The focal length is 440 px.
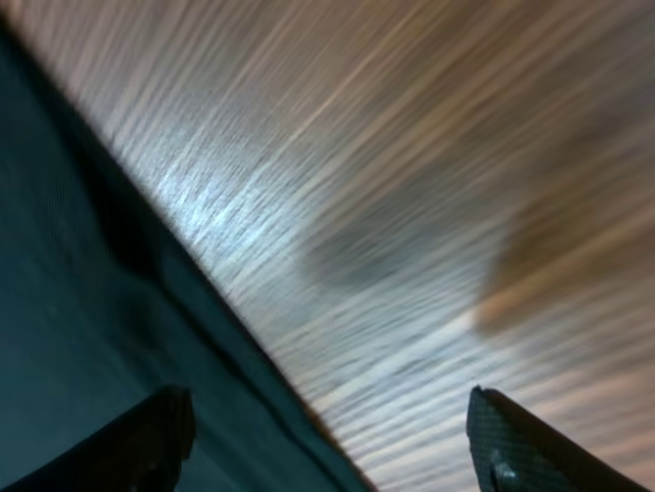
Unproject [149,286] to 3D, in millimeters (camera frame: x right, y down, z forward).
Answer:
(-52, 12, 129)

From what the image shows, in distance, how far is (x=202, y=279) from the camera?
0.123 meters

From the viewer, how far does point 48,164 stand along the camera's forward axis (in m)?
0.118

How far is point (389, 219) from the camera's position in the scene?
0.096 metres

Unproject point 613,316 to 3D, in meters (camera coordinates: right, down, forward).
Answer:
(0.060, 0.015, 0.091)

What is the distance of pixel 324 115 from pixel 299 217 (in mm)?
25

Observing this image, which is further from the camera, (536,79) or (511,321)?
(511,321)

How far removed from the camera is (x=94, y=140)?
110mm

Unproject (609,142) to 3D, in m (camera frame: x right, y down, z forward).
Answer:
(0.049, -0.018, 0.076)

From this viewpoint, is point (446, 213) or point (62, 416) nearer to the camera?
point (446, 213)

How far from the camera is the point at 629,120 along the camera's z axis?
2.89 inches

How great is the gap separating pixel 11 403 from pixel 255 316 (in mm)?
144

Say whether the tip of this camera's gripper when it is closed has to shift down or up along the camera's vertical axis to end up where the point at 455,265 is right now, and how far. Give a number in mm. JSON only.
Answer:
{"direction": "up", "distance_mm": 30}

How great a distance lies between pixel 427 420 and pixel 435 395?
0.011m

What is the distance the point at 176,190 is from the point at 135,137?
0.051 feet

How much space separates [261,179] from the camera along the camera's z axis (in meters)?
0.101

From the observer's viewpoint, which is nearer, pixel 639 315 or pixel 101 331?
pixel 639 315

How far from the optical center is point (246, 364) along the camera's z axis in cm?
13.4

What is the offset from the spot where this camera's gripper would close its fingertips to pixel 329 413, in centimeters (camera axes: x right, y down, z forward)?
(0.0, 1.6, 4.0)

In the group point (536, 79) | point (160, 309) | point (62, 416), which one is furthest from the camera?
point (62, 416)

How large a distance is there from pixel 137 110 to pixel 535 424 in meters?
0.104

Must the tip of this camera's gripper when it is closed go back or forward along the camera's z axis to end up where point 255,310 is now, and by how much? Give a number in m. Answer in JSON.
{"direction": "forward", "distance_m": 0.028}

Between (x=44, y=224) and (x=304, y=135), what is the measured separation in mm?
89

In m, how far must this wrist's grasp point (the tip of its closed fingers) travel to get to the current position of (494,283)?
0.045

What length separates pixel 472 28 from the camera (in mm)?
74

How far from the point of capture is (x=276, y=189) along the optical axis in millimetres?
101

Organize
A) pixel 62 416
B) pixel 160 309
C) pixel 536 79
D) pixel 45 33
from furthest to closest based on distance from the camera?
pixel 62 416, pixel 160 309, pixel 45 33, pixel 536 79
